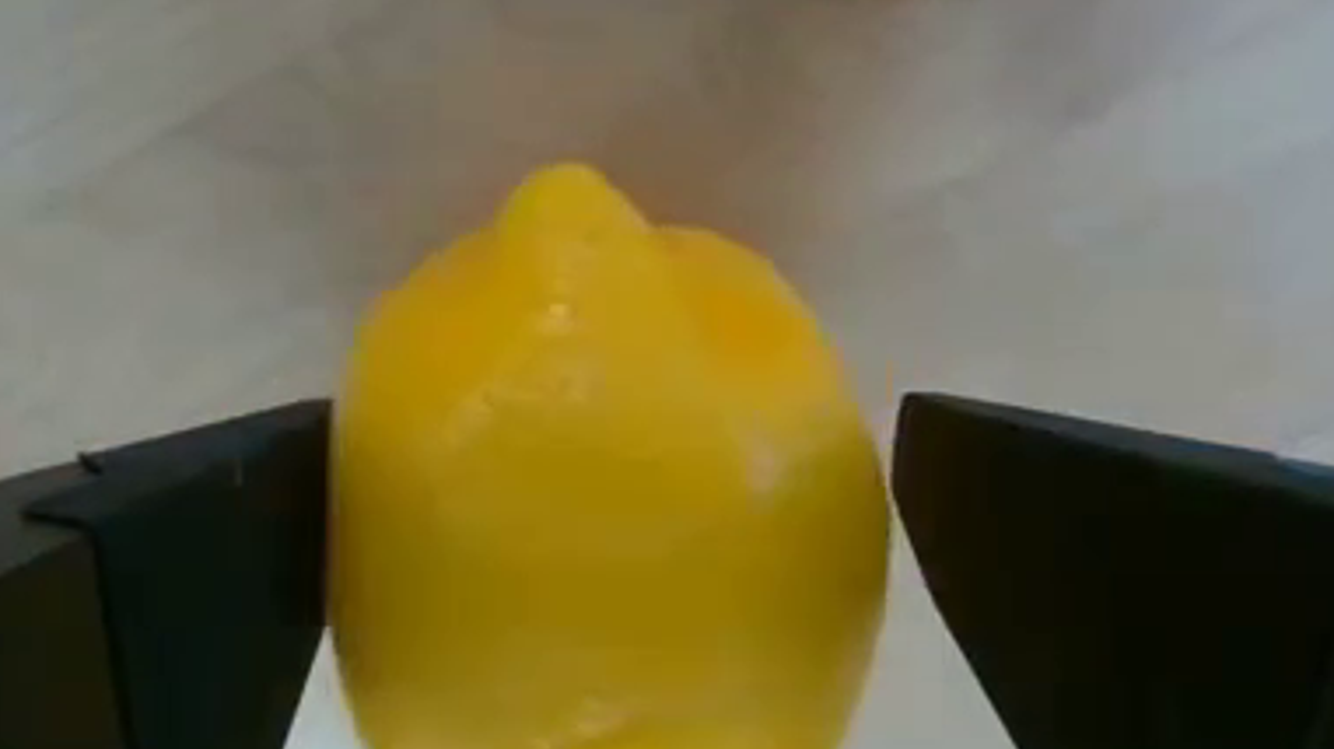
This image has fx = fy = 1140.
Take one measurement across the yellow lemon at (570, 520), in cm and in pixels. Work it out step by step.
Actual size ≈ 4.9 cm
Endpoints: (334, 512), (887, 531)
Apparent size = √((887 - 334)² + (531 - 512)²) = 553 px
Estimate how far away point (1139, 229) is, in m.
0.123
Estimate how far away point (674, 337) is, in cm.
9.4
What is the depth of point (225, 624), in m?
0.082
